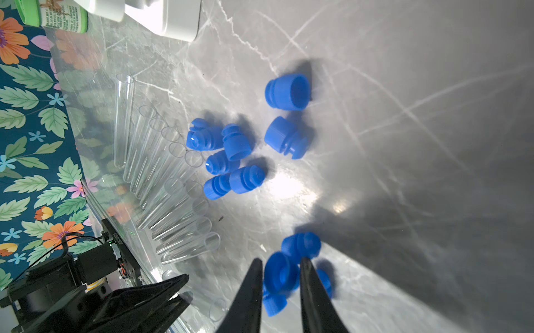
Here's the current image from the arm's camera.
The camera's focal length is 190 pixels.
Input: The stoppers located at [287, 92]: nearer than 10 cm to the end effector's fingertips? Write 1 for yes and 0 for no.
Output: 1
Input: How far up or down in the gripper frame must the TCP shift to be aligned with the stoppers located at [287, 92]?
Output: up by 7.7 cm
